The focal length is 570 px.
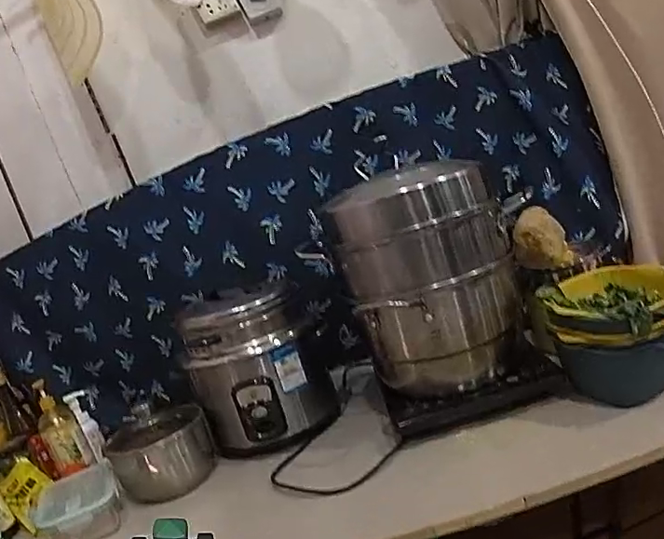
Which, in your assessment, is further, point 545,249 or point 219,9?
point 219,9

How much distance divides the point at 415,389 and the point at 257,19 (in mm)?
855

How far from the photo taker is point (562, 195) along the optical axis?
1.09 metres

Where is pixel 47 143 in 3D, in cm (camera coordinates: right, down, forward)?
(-63.5, -32.4, 122.3)

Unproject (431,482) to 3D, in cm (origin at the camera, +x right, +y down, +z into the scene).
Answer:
(13.9, 26.6, 71.0)

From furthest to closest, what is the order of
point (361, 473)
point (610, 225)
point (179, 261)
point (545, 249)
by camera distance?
point (179, 261)
point (610, 225)
point (545, 249)
point (361, 473)

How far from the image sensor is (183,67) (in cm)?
122.7

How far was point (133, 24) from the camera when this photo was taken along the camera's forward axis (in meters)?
1.21

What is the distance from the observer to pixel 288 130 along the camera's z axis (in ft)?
3.73

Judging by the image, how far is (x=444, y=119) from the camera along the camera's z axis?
115.2 centimetres

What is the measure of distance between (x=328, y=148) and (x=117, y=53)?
1.756ft

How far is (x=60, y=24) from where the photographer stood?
3.262ft

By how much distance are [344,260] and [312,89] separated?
0.53 m

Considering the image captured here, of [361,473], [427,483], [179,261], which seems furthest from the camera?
[179,261]

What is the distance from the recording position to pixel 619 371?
72.3 centimetres

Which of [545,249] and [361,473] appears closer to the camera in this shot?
[361,473]

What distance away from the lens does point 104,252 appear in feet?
3.79

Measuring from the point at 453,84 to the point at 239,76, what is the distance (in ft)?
1.50

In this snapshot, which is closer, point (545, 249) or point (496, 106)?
point (545, 249)

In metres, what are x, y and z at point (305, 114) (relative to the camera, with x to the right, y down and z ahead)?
(-0.038, -0.312, 1.136)

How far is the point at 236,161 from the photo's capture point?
113.9 cm

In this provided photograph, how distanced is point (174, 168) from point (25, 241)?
0.44m

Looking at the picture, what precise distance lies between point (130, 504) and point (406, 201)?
667 mm
